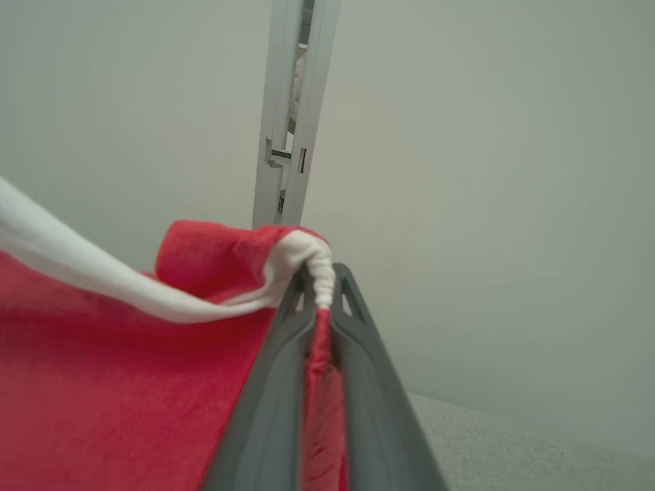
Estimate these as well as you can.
The pale wall located at (522, 171) lies at roughly 45.5 cm from the camera.
The pale wall located at (522, 171) and the spot at (518, 87) sit about 10.5 cm from each other.
Measured from the camera, the spot at (518, 87) is 42.1 cm away.
The camera is separated from the spot at (539, 349) by 54.6 cm.
The distance between the camera and the spot at (220, 29) comes out to 44.3 cm.
The distance between the lens and the spot at (554, 469) is 26.0 cm.
The spot at (647, 375) is at a depth of 53.4 cm.
The depth at the spot at (477, 315) is 54.1 cm.
